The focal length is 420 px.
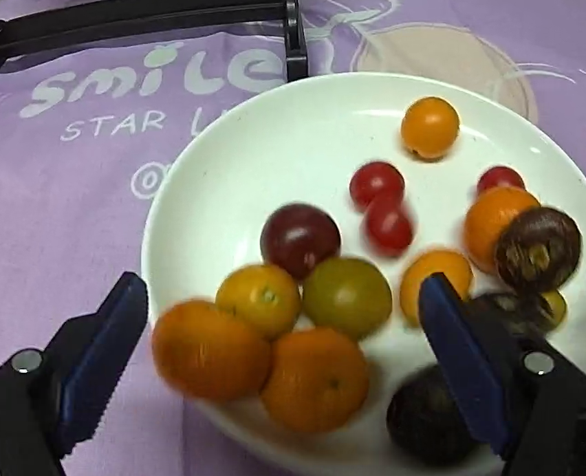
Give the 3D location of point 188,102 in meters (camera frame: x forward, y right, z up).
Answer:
(0.299, -0.079, 0.101)

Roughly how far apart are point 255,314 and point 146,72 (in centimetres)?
25.8

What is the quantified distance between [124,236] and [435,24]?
1.066 ft

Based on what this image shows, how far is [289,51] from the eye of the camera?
1.023ft

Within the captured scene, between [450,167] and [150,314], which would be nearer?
[150,314]

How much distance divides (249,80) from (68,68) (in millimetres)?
189

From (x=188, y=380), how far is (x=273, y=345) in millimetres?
38

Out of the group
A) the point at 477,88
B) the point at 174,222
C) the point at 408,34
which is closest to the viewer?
the point at 174,222

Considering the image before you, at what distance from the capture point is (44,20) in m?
0.318

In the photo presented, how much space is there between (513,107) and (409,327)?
7.72 inches

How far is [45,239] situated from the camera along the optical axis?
235 millimetres

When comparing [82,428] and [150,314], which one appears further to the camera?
[150,314]

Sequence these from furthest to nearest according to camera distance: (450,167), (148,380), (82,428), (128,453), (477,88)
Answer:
1. (477,88)
2. (450,167)
3. (148,380)
4. (128,453)
5. (82,428)

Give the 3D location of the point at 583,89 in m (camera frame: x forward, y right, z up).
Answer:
(0.290, 0.258, 0.117)

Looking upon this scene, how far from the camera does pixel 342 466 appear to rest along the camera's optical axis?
0.477 ft

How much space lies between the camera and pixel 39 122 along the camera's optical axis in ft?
0.966

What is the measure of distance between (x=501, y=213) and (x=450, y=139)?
75 mm

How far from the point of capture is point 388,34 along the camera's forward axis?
34.1 cm

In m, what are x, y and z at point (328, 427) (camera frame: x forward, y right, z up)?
(0.152, 0.014, -0.074)

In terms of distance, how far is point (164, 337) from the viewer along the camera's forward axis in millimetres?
138

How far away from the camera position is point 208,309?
0.146m

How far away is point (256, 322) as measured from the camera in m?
0.167
